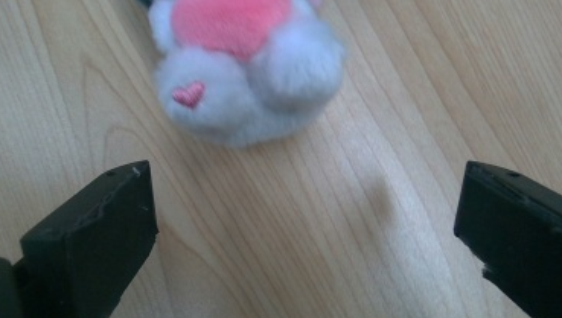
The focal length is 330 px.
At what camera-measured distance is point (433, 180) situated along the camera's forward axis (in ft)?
0.428

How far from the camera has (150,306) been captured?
12.4 centimetres

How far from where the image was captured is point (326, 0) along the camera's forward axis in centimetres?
13.6

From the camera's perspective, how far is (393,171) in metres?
0.130

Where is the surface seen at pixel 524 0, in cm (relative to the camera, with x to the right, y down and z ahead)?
(10.2, -6.6, 13.9)

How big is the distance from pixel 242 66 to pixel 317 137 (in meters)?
0.053

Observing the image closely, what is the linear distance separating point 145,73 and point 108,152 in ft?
0.114

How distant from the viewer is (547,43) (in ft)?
0.450

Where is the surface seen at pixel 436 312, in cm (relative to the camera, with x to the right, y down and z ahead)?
(5.9, 5.8, 12.6)

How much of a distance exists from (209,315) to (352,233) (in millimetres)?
62

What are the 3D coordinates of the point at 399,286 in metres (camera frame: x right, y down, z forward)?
(0.045, 0.048, 0.126)

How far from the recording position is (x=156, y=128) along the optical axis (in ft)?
0.426

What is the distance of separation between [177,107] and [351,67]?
78 millimetres

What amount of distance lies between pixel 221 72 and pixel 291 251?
74 mm

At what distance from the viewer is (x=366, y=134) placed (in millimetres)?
131

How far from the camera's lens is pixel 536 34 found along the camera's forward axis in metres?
0.137

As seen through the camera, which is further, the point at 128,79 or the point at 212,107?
the point at 128,79

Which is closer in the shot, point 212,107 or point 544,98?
point 212,107

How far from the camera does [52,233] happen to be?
0.186 ft

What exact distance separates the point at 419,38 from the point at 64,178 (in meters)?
0.153
